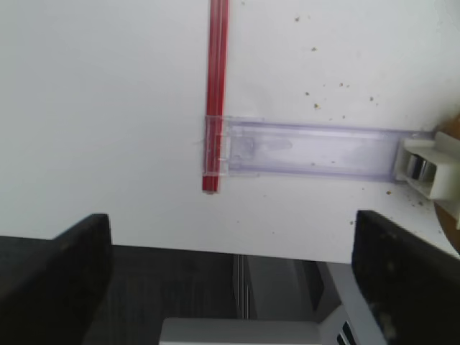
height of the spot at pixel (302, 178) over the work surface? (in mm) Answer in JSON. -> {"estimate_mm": 0}
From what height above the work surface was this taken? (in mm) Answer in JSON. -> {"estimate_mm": 215}
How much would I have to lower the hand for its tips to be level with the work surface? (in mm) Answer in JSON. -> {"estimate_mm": 110}
